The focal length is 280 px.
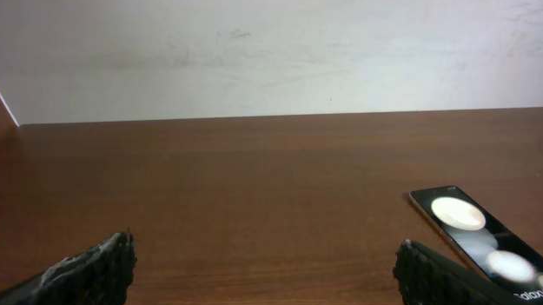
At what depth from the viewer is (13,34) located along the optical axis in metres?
0.533

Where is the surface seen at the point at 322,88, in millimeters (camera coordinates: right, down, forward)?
(108, -135, 594)

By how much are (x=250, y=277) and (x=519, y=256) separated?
0.888 feet

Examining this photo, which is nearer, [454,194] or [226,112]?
[454,194]

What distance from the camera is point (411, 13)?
523 mm

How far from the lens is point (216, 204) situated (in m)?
0.375

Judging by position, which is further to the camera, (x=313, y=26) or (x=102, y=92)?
(x=102, y=92)

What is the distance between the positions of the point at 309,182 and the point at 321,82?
0.262m

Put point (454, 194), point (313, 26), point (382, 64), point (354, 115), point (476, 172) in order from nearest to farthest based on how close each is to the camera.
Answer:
point (454, 194) < point (476, 172) < point (313, 26) < point (382, 64) < point (354, 115)

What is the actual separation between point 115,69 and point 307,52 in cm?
38.7

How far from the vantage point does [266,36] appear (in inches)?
21.30

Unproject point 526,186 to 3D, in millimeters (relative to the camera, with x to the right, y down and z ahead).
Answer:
(353, 47, 387)

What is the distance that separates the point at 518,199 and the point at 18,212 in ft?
2.165

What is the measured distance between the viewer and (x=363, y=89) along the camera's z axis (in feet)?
1.954

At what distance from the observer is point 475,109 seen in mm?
620

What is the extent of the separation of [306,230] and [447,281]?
263mm

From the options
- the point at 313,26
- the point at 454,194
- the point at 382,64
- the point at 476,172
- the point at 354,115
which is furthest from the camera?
the point at 354,115

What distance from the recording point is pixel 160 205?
1.236 feet

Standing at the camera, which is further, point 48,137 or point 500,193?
point 48,137

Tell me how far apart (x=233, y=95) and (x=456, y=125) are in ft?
1.494

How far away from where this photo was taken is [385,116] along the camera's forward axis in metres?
0.600

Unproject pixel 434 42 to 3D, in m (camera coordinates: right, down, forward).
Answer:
(0.320, -0.216, 0.549)

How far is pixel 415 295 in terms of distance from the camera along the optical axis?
89mm
